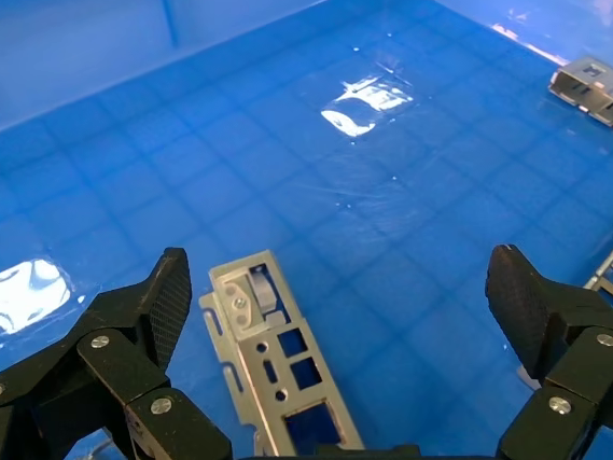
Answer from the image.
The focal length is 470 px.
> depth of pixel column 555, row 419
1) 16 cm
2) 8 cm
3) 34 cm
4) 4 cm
2) 8 cm
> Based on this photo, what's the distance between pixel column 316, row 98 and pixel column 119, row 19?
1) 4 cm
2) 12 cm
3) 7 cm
2) 12 cm
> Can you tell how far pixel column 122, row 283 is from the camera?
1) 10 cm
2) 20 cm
2) 20 cm
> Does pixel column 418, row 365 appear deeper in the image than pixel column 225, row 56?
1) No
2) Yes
1) No
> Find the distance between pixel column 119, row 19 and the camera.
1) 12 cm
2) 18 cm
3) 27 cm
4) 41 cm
3) 27 cm
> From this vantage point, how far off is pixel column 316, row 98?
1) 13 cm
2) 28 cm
2) 28 cm
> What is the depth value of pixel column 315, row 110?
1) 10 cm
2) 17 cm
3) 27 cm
3) 27 cm
